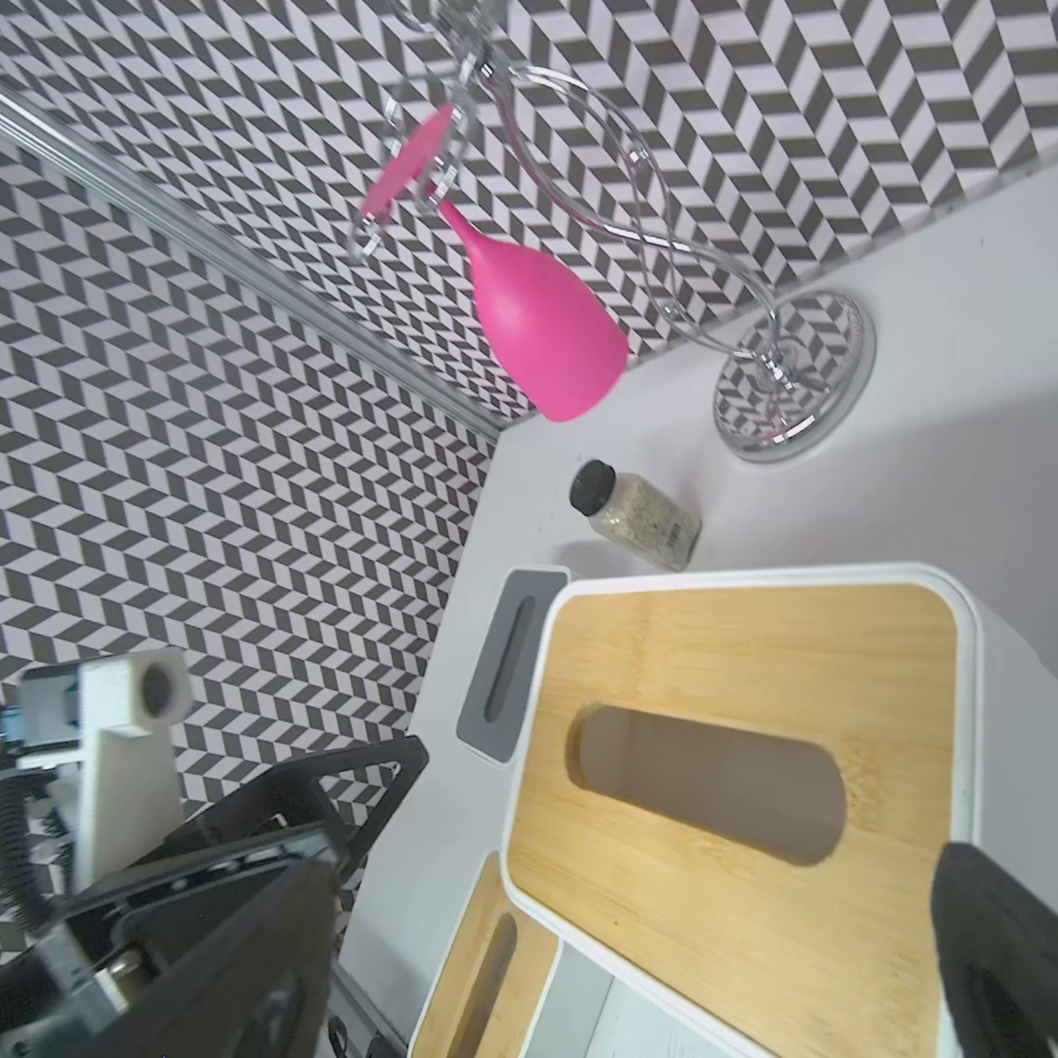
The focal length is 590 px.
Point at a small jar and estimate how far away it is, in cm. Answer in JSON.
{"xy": [631, 512], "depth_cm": 47.6}
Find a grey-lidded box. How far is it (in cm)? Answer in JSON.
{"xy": [495, 703], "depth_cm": 59.3}
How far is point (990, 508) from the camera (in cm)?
35.3
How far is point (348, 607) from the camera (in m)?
0.820
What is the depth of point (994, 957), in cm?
7.4
